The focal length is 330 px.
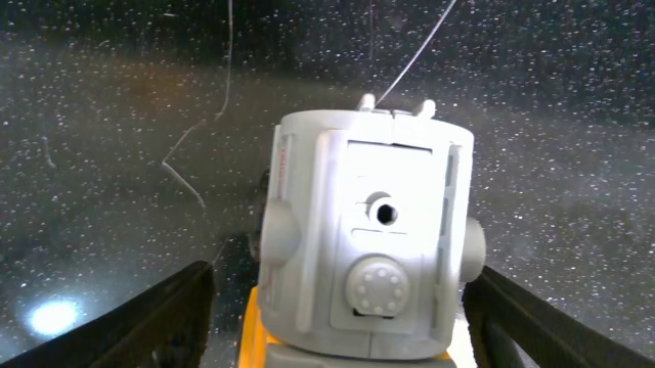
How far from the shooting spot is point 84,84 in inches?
5.04

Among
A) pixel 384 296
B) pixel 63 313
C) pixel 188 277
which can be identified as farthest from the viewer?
pixel 63 313

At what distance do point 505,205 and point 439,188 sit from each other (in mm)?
93

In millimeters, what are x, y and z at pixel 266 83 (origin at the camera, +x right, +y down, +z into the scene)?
(-22, -41, 133)

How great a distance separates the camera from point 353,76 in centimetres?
13.6

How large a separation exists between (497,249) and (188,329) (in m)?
0.12

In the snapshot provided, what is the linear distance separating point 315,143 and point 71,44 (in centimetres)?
12.5

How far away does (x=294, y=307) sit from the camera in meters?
0.07

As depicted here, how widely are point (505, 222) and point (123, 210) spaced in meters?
0.15

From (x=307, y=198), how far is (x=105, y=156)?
0.10 meters

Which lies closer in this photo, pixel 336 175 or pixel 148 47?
pixel 336 175

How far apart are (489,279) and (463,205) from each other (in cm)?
3.2

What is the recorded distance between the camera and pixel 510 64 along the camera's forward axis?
141mm

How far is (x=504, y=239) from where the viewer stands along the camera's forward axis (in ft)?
0.46

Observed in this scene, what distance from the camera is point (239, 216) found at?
5.15 inches

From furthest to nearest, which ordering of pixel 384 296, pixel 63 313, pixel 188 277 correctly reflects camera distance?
pixel 63 313 → pixel 188 277 → pixel 384 296

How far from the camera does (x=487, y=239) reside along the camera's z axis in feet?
0.45

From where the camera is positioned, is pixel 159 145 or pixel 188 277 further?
pixel 159 145

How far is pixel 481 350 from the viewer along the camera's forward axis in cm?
8.5

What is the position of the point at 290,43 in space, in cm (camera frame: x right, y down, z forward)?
(-1.2, -5.7, 13.4)

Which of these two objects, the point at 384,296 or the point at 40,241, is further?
the point at 40,241

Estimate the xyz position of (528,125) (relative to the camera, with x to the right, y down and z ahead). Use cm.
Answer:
(8.9, -2.5, 14.1)

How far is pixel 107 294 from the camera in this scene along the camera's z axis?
126mm
